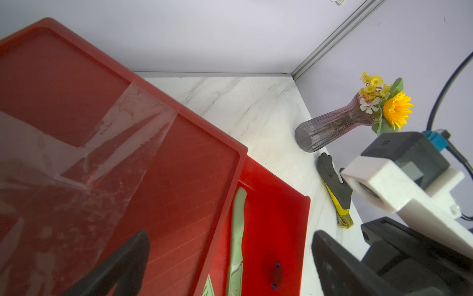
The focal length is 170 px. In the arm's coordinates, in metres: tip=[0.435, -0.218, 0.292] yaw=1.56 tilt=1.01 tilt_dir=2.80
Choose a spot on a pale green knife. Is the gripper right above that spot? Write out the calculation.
Pale green knife: at (235, 268)
Spot straight below the gripper: (205, 238)
Offset right in the picture ≈ 0.068 m
Offset up in the picture ≈ -0.033 m
Picture right, in the arm's axes = (cos(yaw), sin(yaw)) = (cos(1.56), sin(1.56)) = (0.011, 1.000)
Picture up, in the arm's axes = (-sin(yaw), cos(yaw)) = (-1.000, 0.011)
Move = offset right · picture right + offset up · picture up = 0.068 · (0.011, 1.000) + (-0.033) · (-1.000, 0.011) = (0.034, 0.068) m
Target = tip + move = (0.435, -0.218) + (0.034, 0.068) = (0.469, -0.150) m
Distance to move = √(0.034² + 0.068²) = 0.076 m
Lined up (within 0.02 m)? 0.076 ≥ 0.02, so no
